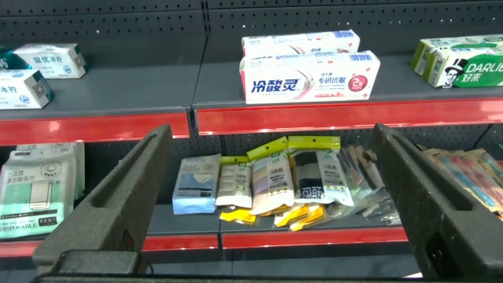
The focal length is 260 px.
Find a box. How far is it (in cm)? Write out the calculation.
Location: (320, 77)
Edges: (242, 80), (376, 75)
Apparent span = √((376 − 242)² + (80 − 75)²) = 134 px
Actual span ≈ 18.1 cm
Depth = focal length × actual span ÷ apparent span = 260 × 18.1 ÷ 134 = 35.1 cm
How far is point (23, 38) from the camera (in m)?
0.599
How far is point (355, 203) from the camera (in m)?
0.673
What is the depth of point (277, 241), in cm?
69.9
